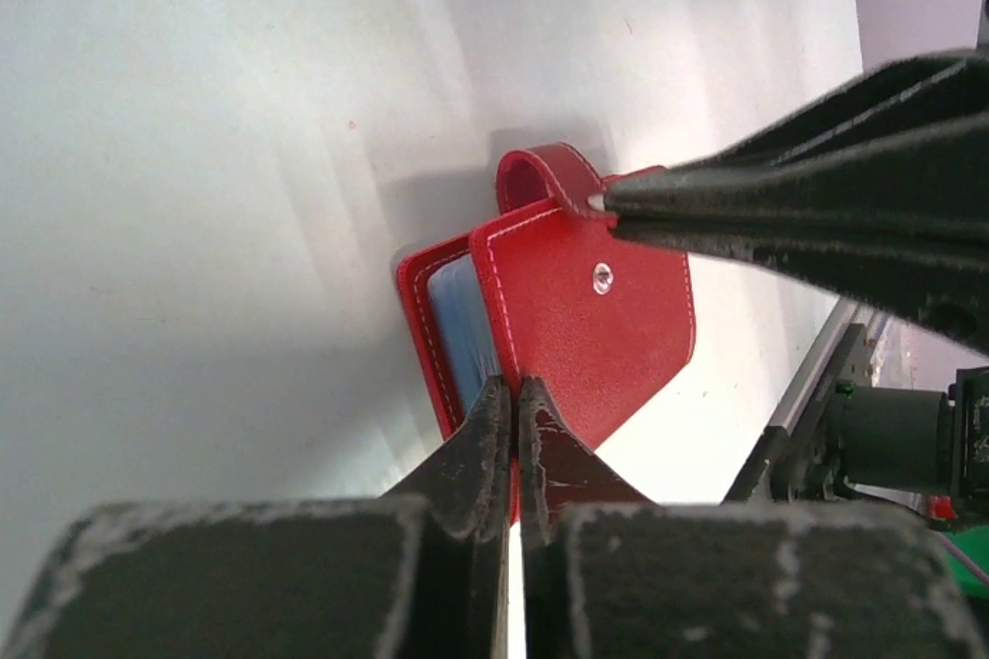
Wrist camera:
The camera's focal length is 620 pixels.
The distance separating the red card holder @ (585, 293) from the fingertips is 31 millimetres.
